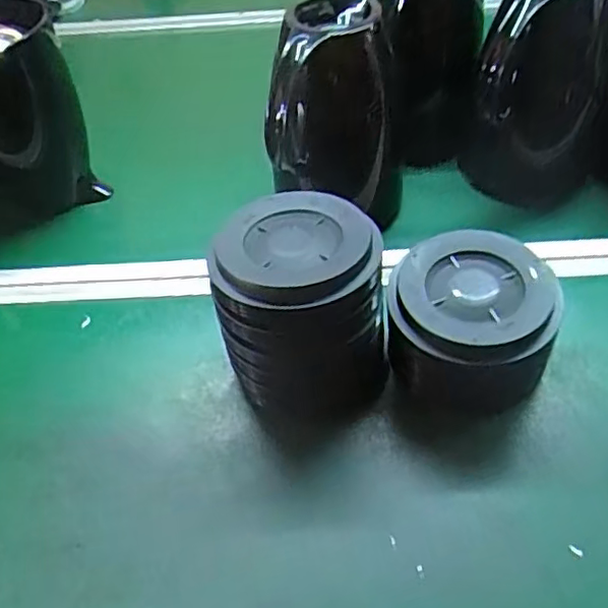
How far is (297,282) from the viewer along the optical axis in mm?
406

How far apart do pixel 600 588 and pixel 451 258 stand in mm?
239

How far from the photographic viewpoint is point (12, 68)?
1.792 ft

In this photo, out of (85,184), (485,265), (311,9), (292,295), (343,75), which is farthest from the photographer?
(85,184)

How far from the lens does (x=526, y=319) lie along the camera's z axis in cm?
42.9

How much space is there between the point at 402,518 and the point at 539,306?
175 millimetres

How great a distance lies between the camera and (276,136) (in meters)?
0.52

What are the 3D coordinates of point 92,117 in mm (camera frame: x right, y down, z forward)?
(-339, -299, 1003)

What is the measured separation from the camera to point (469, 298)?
453mm

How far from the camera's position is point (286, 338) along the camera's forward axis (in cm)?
42.3

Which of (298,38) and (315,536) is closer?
(315,536)

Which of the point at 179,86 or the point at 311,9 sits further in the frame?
the point at 179,86

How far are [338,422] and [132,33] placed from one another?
0.74 metres

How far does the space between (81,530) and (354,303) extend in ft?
0.80

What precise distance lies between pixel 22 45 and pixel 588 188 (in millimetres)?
559

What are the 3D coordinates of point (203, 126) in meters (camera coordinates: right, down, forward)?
(-0.171, -0.303, 1.070)

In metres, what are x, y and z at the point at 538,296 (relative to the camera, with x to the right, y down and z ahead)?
(0.167, -0.005, 0.446)

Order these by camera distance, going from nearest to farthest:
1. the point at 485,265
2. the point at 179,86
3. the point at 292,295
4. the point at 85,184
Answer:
the point at 292,295 → the point at 485,265 → the point at 85,184 → the point at 179,86

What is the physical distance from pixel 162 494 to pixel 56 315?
21.9 cm

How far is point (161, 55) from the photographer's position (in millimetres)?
982

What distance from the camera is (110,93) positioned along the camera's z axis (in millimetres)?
994

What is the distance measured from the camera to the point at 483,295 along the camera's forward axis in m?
0.45

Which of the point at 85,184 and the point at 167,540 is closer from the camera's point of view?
the point at 167,540
